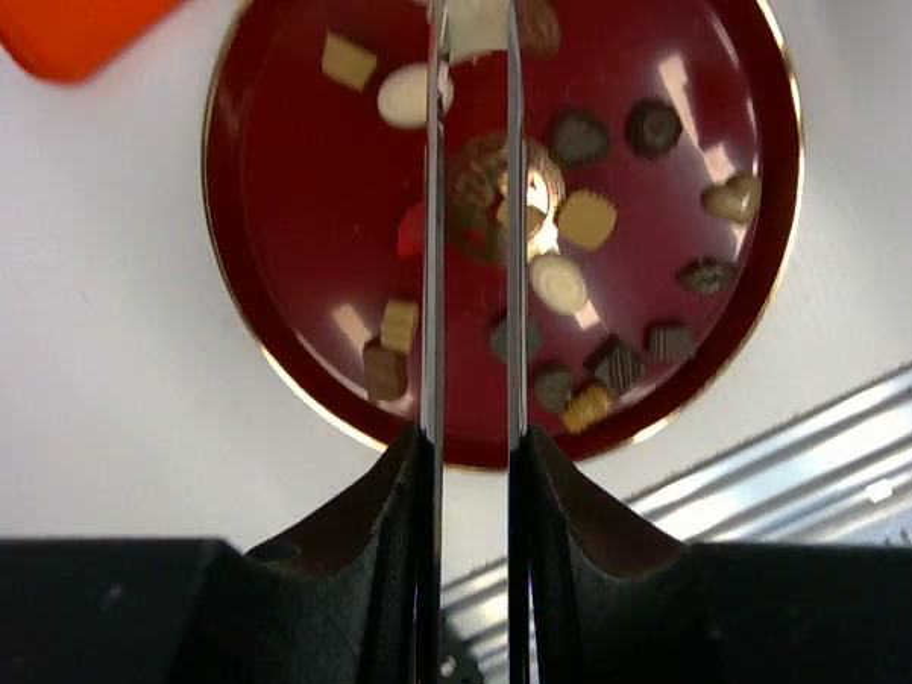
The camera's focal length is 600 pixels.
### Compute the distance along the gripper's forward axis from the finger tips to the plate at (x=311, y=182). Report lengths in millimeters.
That'd be 200 millimeters.

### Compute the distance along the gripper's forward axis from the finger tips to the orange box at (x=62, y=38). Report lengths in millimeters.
That'd be 243 millimeters.

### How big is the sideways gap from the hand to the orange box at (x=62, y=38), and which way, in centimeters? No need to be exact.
Something like 21 centimeters to the left.

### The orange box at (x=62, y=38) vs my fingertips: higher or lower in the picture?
The orange box at (x=62, y=38) is higher in the picture.

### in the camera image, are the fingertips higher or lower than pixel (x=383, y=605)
In the camera image, the fingertips appear higher than pixel (x=383, y=605).

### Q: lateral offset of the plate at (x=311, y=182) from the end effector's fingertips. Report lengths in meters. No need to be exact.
0.09 meters to the left or so.

